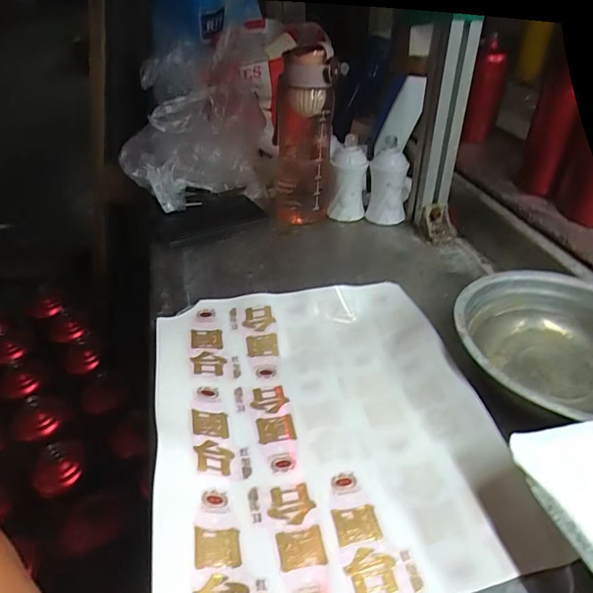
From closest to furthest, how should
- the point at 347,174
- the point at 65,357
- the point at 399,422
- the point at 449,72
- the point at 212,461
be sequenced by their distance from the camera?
1. the point at 212,461
2. the point at 399,422
3. the point at 449,72
4. the point at 347,174
5. the point at 65,357

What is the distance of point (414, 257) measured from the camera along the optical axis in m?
0.66

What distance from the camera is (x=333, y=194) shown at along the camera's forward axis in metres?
0.70

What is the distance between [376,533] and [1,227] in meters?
2.25

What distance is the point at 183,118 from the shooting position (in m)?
0.75

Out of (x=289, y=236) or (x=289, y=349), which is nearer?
(x=289, y=349)

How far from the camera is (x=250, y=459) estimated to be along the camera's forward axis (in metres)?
0.37

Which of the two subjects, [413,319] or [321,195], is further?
[321,195]

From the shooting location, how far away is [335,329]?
0.49m

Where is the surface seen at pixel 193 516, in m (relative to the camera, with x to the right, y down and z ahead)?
(-0.070, 0.149, 0.316)

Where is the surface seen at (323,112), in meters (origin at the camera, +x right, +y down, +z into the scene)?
(0.037, -0.252, 0.640)

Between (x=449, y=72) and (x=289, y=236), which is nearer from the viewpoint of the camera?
(x=449, y=72)

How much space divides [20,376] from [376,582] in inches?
26.17

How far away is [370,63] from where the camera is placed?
989 millimetres

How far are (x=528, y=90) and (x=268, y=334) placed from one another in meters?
0.83

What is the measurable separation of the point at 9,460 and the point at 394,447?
22.21 inches

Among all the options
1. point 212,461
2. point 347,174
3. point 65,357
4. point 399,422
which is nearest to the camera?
point 212,461

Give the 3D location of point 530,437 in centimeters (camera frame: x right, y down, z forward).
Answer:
(16.2, 9.8, 32.4)

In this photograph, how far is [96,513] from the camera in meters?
0.59

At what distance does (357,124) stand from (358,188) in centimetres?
37.5

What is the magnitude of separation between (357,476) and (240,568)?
10.8cm

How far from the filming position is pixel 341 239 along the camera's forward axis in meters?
0.69

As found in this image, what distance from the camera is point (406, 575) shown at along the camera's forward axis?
0.30 metres
